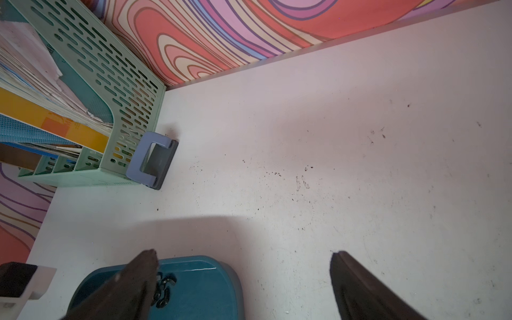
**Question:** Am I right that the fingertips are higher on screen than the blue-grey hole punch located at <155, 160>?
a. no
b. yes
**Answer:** a.

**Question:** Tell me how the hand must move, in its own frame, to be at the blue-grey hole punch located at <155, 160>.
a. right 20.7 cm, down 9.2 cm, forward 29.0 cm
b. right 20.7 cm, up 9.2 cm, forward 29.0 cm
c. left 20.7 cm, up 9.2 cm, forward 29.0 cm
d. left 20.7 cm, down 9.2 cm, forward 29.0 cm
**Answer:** d.

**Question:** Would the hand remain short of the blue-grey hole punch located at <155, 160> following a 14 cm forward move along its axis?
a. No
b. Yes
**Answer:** b.

